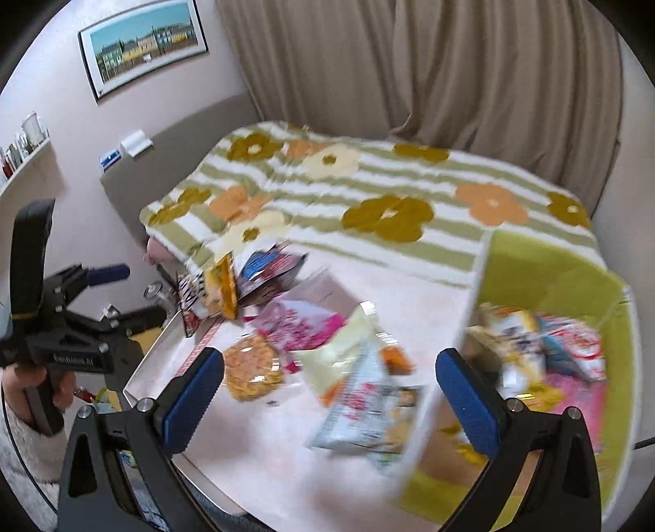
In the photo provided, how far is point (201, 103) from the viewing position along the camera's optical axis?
109.5 cm

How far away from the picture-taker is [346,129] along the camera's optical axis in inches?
54.85

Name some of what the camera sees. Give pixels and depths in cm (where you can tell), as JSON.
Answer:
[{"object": "white pack", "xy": [369, 405], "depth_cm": 20.3}, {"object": "shelf", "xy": [27, 161]}]

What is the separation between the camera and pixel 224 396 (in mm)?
305

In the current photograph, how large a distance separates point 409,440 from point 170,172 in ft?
4.770

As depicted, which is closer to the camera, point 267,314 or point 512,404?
point 512,404

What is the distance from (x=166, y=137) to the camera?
971mm

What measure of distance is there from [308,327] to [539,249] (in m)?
0.317

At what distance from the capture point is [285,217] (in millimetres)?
854

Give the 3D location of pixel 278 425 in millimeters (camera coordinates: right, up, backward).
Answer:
(-64, -185, -275)

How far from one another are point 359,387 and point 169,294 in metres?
1.375

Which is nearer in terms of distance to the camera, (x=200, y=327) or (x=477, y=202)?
(x=200, y=327)

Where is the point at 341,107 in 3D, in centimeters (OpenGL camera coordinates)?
(7.5, 105.5, -127.3)

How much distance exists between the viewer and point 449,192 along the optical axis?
2.686ft

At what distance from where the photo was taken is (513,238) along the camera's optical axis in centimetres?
24.4

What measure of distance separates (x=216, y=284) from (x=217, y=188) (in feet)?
2.616

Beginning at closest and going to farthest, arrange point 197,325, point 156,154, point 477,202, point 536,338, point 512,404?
point 512,404 < point 536,338 < point 197,325 < point 477,202 < point 156,154

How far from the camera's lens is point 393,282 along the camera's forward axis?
39.1 cm
